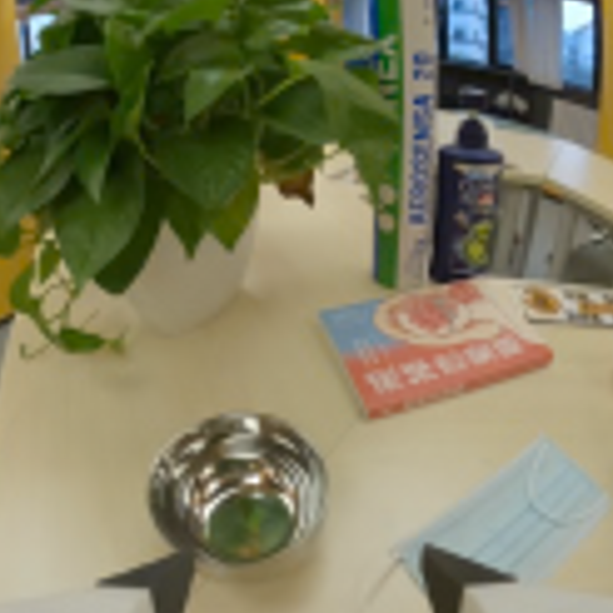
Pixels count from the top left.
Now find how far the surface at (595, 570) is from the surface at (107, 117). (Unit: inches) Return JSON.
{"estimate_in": 18.3}
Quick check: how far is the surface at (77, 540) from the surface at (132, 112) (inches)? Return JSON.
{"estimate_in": 11.9}
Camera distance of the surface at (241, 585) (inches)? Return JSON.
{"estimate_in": 9.3}
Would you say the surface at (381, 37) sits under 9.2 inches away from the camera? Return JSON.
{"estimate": false}
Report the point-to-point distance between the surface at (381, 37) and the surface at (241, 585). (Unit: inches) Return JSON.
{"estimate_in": 19.2}
